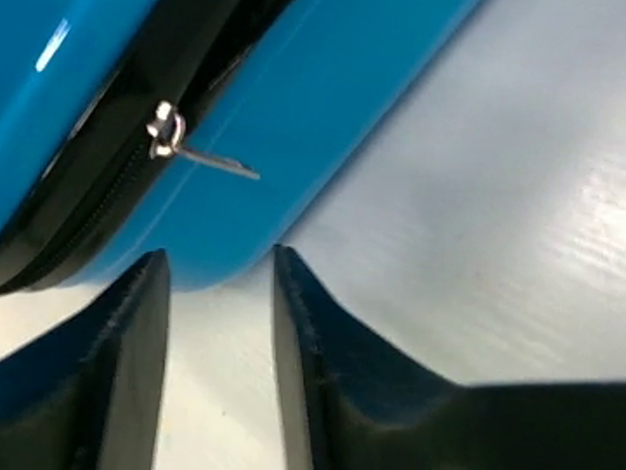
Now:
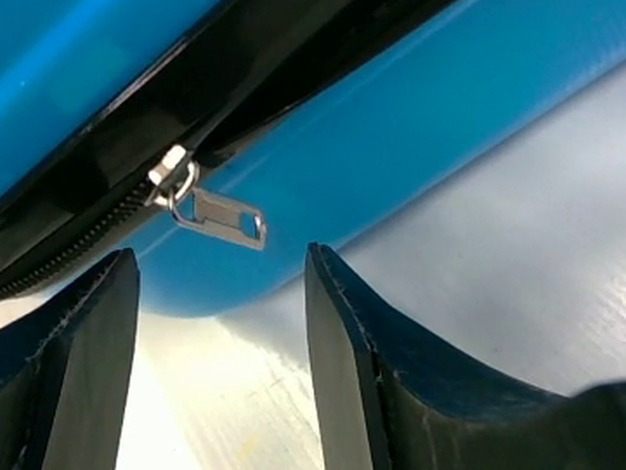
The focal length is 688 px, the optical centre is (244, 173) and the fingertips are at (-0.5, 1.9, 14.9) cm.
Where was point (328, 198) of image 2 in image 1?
[301, 145]
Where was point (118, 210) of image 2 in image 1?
[128, 170]
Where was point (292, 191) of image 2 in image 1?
[265, 141]
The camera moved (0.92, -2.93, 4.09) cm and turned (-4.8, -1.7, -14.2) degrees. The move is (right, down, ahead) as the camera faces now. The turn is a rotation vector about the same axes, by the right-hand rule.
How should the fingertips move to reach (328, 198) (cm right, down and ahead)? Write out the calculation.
In image 1: (301, 145)
Lens distortion: small
Without the rotation = (301, 145) rotated by (4.8, 1.7, 14.2) degrees = (334, 105)
Shift in y = 105 - 198 = -93 px
Pixels from centre = 105 - 173 = -68 px
Depth = (focal length * move down - pixels from centre * move ahead) / shift = (688 * (-2.93) - (-68) * 4.09) / (-93) = (-2015.84 - (-278.12)) / (-93) = -1737.72 / (-93) = 18.7 cm
Right of the camera = (x - centre x) * depth / focal length = (328 - 244) * 18.7 / 688 = 2.3 cm
Down from the camera = (y - centre y) * depth / focal length = (198 - 173) * 18.7 / 688 = 0.7 cm
From the fingertips = (right, down, depth) - fingertips = (2.3, 0.7, 18.7) - (-0.5, 1.9, 14.9) = (2.8, -1.2, 3.8) cm
Would the fingertips close on that exact spot? no
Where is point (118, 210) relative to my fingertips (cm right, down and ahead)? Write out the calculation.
In image 1: (128, 170)
Lens distortion: small
Without the rotation = (128, 170) rotated by (4.8, 1.7, 14.2) degrees = (160, 87)
Shift in y = 87 - 210 = -123 px
Pixels from centre = 87 - 173 = -86 px
Depth = (focal length * move down - pixels from centre * move ahead) / shift = (688 * (-2.93) - (-86) * 4.09) / (-123) = (-2015.84 - (-351.74)) / (-123) = -1664.1 / (-123) = 13.5 cm
Right of the camera = (x - centre x) * depth / focal length = (118 - 244) * 13.5 / 688 = -2.5 cm
Down from the camera = (y - centre y) * depth / focal length = (210 - 173) * 13.5 / 688 = 0.7 cm
From the fingertips = (right, down, depth) - fingertips = (-2.5, 0.7, 13.5) - (-0.5, 1.9, 14.9) = (-2.0, -1.2, -1.4) cm
Would the fingertips close on that exact spot? maybe
